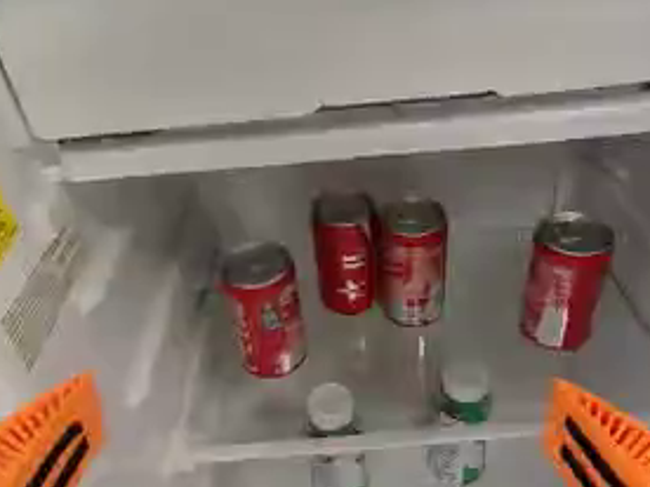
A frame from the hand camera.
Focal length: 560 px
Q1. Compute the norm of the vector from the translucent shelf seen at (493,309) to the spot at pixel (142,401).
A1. 33.7 cm

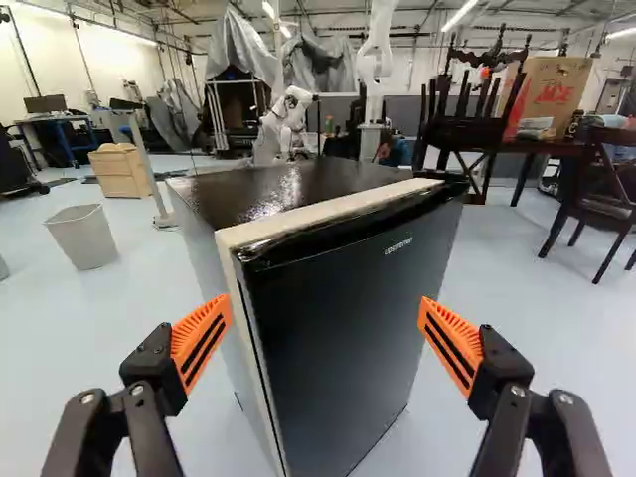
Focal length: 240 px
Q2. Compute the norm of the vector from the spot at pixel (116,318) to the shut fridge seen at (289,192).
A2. 139.3 cm

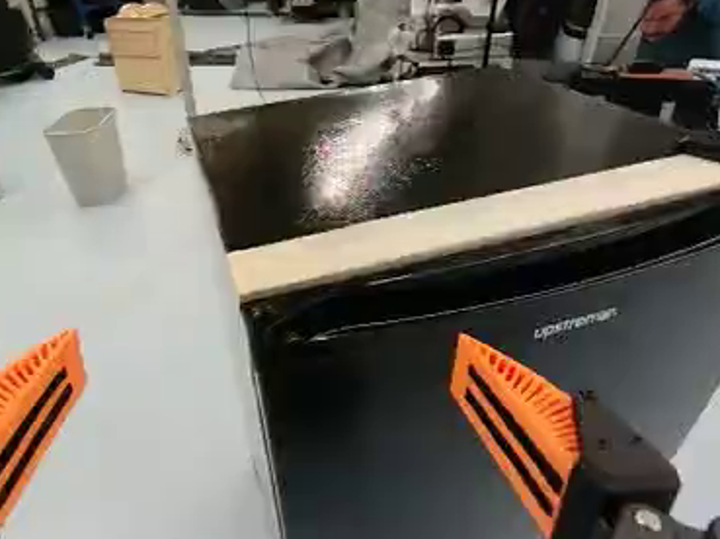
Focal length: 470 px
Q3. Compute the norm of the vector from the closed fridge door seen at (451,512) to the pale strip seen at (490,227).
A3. 30.2 cm

